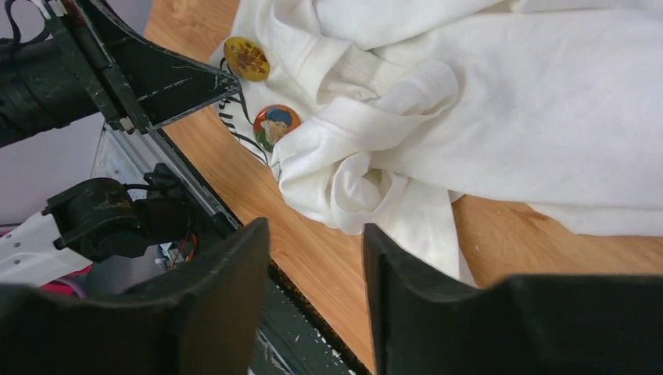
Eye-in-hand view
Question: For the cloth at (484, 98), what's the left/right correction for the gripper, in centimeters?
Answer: Right by 11.2 cm.

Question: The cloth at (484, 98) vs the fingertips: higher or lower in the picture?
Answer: Higher.

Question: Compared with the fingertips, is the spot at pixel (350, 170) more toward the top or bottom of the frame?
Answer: Top.

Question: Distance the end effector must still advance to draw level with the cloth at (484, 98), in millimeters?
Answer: Approx. 110 mm.

